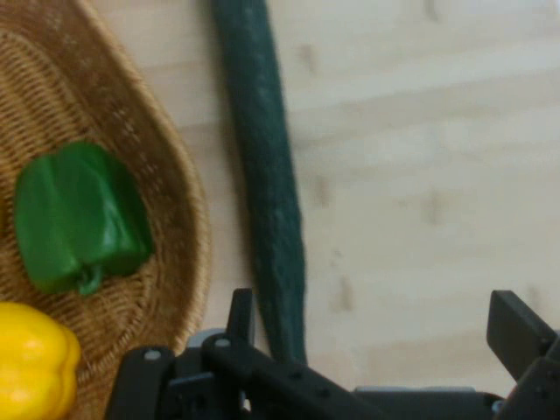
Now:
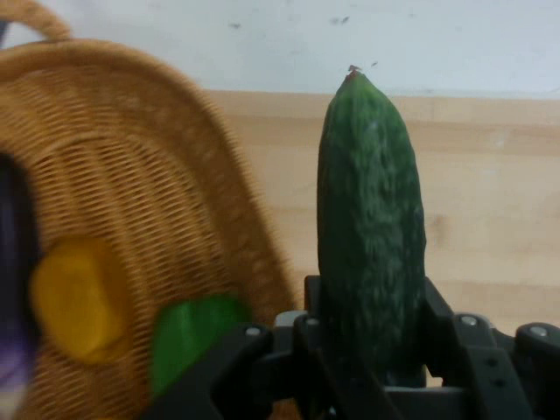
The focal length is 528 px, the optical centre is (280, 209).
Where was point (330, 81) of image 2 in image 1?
out of view
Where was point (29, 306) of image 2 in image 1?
out of view
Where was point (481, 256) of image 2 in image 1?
[356, 79]
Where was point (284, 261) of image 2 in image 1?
[138, 81]
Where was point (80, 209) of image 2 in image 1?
out of view
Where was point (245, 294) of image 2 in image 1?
[119, 151]
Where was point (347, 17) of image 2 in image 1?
out of view
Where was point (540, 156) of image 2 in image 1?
out of view
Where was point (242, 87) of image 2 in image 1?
out of view
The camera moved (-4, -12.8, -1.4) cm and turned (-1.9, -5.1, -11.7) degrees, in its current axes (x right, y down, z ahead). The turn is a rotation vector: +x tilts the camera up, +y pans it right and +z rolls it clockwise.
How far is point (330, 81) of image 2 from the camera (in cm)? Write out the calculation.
Same point in image 1: out of view, so can't triangulate
Depth by eye ≈ 42.5 cm
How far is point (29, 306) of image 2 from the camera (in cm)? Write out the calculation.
Same point in image 1: out of view, so can't triangulate
Depth by eye ≈ 36.6 cm
